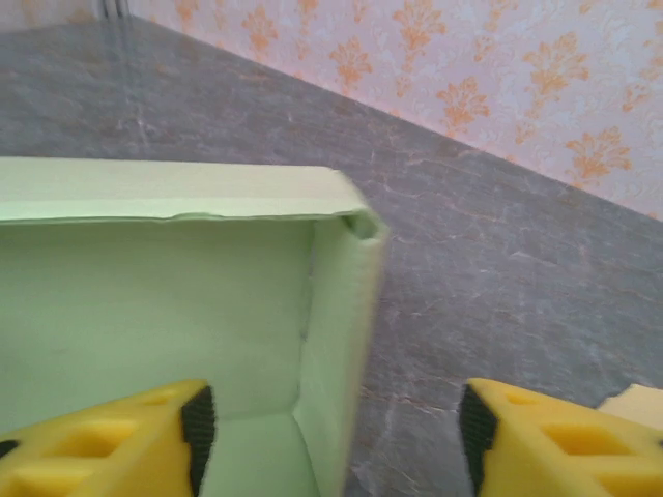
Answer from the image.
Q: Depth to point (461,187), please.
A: 14.8 in
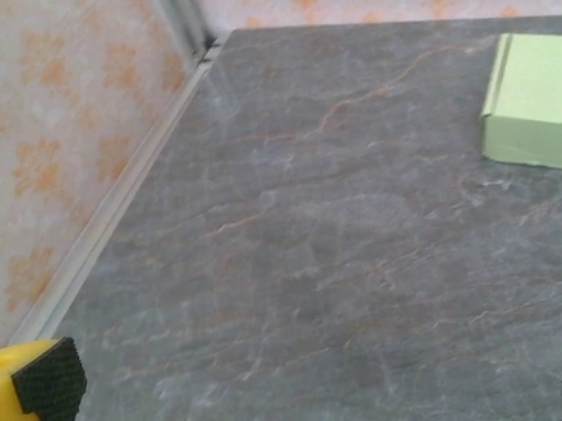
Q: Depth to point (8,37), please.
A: 15.8 in
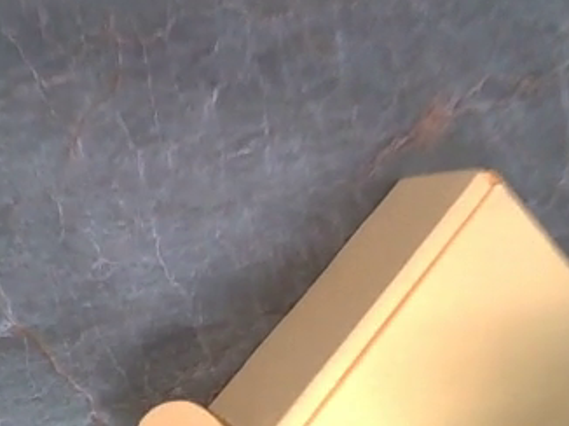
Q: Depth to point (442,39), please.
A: 9.9 in
